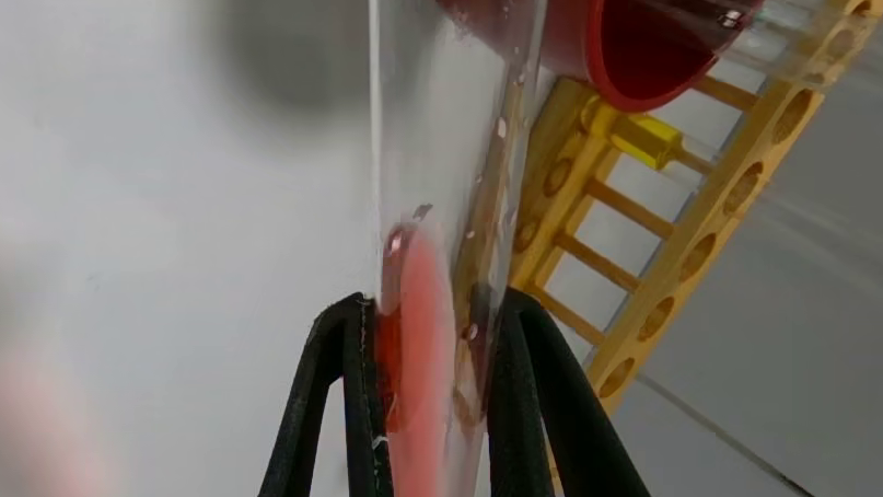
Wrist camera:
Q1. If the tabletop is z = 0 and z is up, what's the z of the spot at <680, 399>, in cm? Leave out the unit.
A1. 7.7

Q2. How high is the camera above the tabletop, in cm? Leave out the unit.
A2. 17.1

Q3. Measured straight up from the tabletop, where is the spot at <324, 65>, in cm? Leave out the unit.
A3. 0.0

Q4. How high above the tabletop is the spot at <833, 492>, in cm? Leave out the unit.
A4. 17.9

